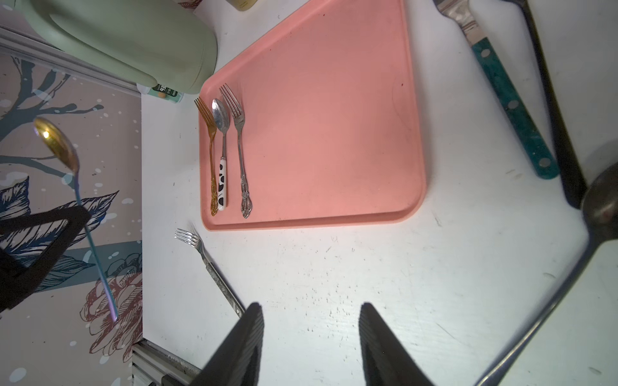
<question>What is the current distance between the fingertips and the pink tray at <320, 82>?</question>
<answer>25.8 cm</answer>
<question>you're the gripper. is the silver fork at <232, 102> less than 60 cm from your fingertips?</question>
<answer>yes</answer>
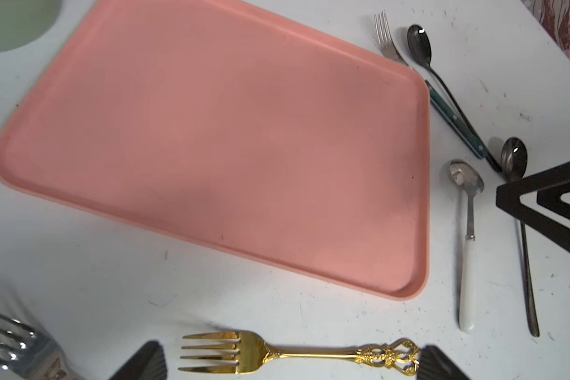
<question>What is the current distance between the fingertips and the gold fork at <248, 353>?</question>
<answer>16.7 cm</answer>
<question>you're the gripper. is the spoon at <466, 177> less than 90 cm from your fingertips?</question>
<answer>yes</answer>
